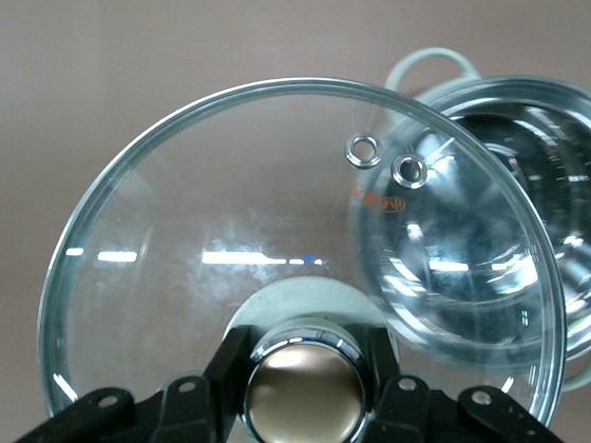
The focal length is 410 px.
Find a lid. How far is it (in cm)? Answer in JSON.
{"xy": [188, 205], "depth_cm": 20.5}
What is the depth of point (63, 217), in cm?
48.0
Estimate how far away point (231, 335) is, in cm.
15.0
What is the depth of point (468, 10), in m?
0.41
